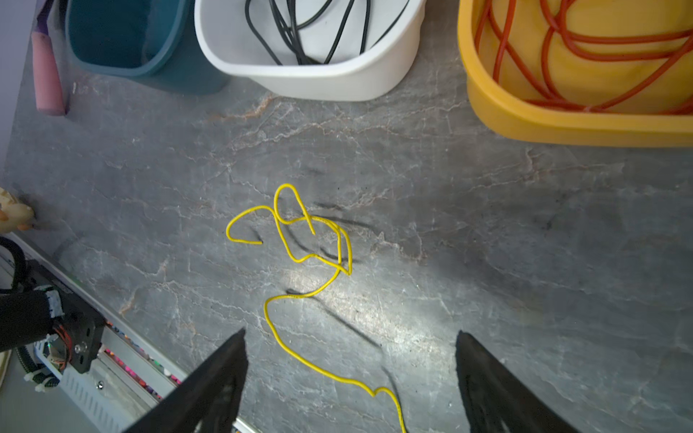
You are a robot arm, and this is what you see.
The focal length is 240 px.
**Question:** Where would the orange-yellow plastic tub at column 588, row 82 land, bottom or top, once the image is given a quarter-turn counterclockwise?
**Answer:** top

**Question:** Which half of a mirrored copy of this photo contains the part of the orange-yellow plastic tub at column 588, row 82, left or right?
**Answer:** left

